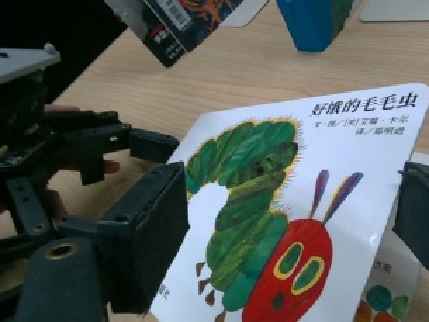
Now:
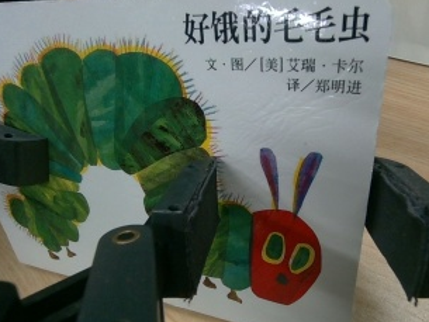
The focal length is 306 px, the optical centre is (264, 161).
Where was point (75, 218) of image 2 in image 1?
hidden
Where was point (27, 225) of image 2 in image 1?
hidden
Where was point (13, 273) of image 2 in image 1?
hidden
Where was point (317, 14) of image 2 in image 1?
moved
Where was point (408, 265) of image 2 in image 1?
on the gripper
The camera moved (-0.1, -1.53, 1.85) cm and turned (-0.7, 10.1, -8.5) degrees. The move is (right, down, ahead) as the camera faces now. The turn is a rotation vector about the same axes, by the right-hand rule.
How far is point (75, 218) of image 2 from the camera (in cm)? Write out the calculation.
Match in image 1: hidden, so can't triangulate
Estimated depth ≈ 14.0 cm
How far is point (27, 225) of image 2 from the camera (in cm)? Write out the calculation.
Match in image 1: hidden, so can't triangulate
Estimated depth ≈ 16.0 cm
